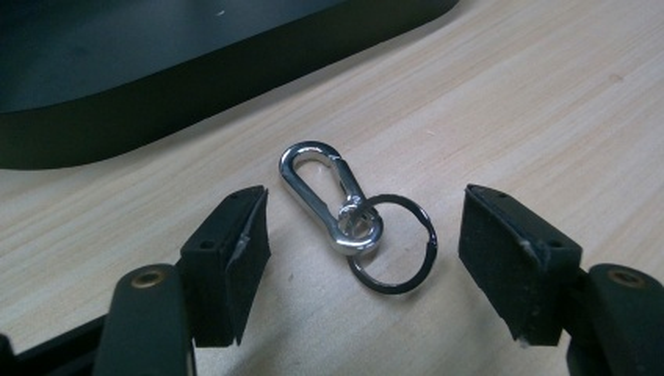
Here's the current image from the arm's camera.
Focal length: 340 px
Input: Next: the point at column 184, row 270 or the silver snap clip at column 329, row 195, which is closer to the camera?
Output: point at column 184, row 270
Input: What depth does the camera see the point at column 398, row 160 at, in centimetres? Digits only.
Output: 13.5
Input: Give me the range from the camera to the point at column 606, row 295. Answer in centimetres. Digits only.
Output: 5.7
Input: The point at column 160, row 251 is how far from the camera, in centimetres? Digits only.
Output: 11.3
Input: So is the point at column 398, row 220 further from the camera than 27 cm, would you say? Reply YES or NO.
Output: NO
